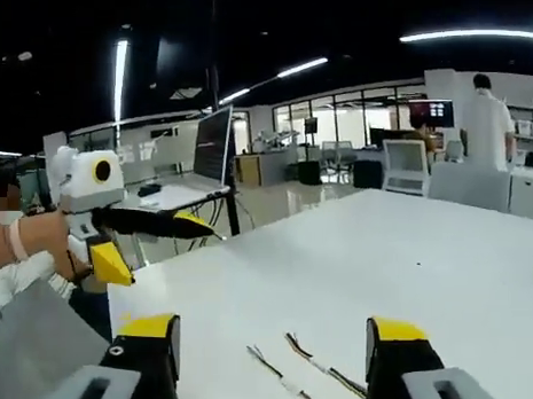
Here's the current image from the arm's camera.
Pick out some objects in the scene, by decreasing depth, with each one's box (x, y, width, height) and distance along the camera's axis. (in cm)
- gray chair: [337, 141, 19, 32], 496.1 cm
- black trash bin: [298, 162, 23, 24], 480.1 cm
- black computer monitor: [304, 117, 14, 18], 470.3 cm
- black trash bin: [353, 161, 30, 28], 387.0 cm
- black computer monitor: [408, 100, 47, 28], 242.6 cm
- white office chair: [383, 140, 47, 56], 202.8 cm
- black computer monitor: [194, 105, 41, 80], 74.3 cm

